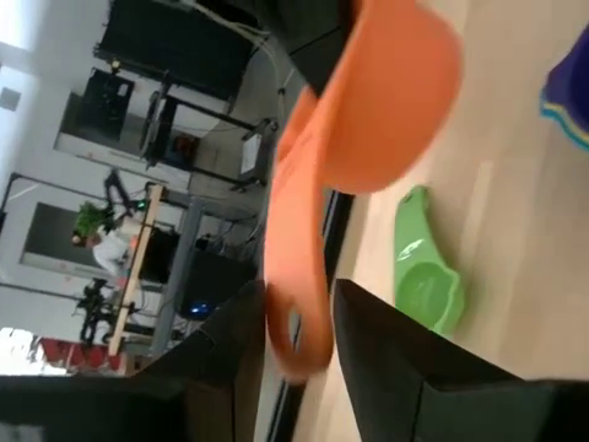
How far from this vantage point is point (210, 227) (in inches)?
144.45

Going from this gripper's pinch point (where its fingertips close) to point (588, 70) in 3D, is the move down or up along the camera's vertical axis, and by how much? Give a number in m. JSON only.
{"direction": "up", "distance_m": 0.086}

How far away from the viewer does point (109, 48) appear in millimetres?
3762

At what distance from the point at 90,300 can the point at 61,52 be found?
2.389 metres

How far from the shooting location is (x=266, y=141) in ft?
11.259

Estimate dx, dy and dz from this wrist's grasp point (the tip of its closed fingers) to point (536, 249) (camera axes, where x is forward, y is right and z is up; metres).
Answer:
(0.127, 0.136, 0.004)

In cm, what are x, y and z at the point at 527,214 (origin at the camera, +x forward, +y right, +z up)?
(24.8, 13.8, 0.4)

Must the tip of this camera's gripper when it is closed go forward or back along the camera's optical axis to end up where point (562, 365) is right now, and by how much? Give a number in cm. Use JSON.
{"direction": "forward", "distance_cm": 9.9}

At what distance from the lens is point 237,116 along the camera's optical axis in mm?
4346

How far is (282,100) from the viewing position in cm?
333.8

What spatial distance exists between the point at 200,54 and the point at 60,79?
4.529 feet

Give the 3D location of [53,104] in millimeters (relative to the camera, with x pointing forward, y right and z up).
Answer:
(3582, -2292, 1104)

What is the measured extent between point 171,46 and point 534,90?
4.292 m

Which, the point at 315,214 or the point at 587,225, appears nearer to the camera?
the point at 315,214

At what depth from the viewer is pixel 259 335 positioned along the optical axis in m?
0.081

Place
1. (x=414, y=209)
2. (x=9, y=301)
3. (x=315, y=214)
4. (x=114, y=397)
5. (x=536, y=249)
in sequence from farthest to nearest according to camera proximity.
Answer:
(x=9, y=301)
(x=414, y=209)
(x=536, y=249)
(x=315, y=214)
(x=114, y=397)

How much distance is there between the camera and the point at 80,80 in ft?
11.997

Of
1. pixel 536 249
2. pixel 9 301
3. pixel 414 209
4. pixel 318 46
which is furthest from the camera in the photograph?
pixel 9 301

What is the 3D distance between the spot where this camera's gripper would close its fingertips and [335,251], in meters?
0.306

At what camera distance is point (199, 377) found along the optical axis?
2.23 inches

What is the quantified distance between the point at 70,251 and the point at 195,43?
2.436 metres

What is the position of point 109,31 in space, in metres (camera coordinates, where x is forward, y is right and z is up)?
(3.740, -1.808, 1.855)

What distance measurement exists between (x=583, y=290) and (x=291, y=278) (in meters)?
0.185

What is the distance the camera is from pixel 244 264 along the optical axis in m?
3.056

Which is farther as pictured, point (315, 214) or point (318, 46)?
point (318, 46)

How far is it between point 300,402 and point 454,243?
225 mm
